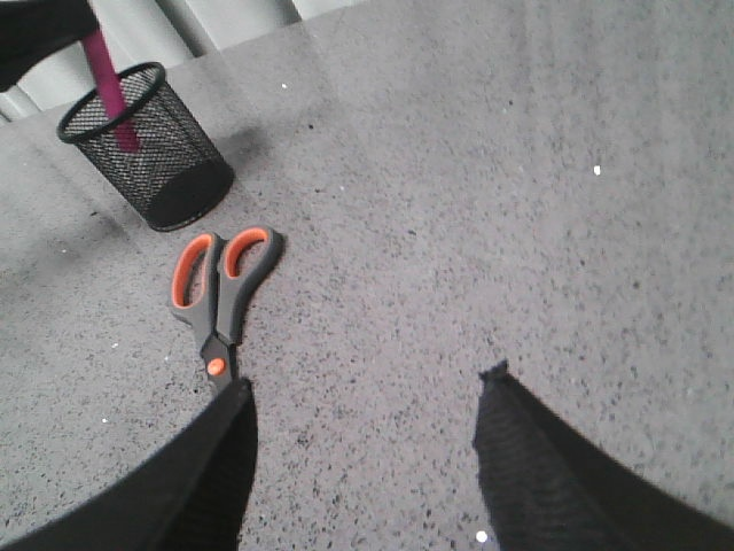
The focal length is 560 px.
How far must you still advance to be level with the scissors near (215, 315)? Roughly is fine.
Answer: 8 inches
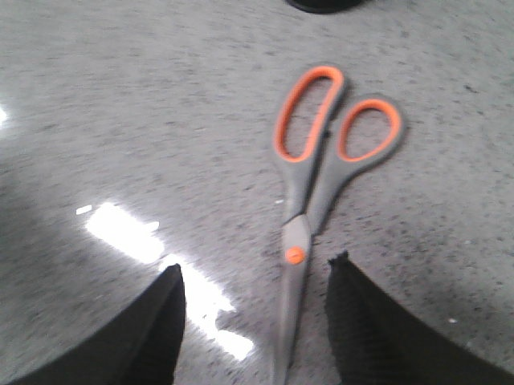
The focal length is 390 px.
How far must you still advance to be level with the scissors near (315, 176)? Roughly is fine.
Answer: 5 inches
